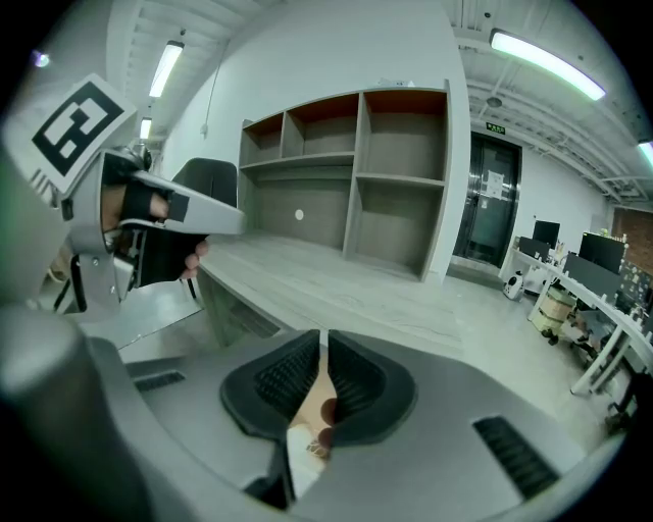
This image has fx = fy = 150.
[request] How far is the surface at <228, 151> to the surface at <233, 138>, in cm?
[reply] 10.9 cm
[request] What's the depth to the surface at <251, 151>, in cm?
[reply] 67.7 cm
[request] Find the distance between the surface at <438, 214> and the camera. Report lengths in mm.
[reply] 351 mm
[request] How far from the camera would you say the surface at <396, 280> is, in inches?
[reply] 15.7 in
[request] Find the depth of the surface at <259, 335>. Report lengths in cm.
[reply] 68.5 cm
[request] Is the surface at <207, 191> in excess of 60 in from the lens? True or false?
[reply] false
